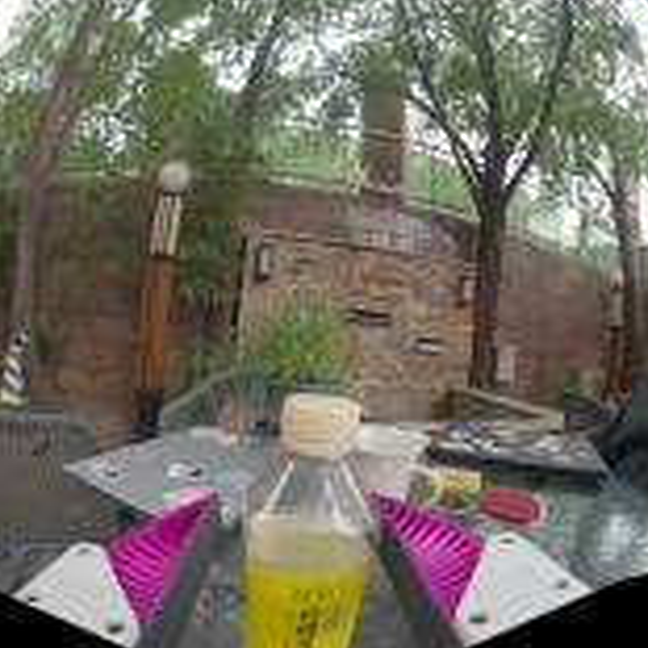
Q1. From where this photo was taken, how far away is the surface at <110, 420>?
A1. 2.74 m.

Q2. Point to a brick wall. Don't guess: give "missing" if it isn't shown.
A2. <415, 265>

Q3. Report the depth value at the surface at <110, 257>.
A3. 2.72 m.

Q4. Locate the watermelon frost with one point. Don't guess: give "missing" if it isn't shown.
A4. missing

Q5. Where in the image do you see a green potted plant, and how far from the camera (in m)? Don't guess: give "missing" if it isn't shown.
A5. <298, 340>, 0.66 m

